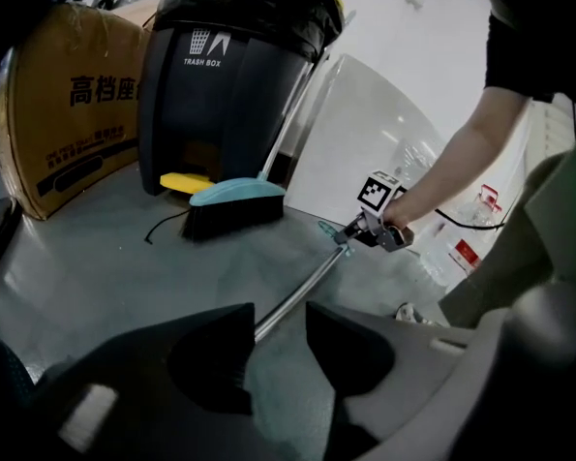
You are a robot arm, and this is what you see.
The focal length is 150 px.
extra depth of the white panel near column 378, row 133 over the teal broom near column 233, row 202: 9 centimetres
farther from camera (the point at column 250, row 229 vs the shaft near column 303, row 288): the point at column 250, row 229
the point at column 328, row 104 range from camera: 31 centimetres
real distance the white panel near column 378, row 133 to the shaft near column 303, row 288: 47 centimetres
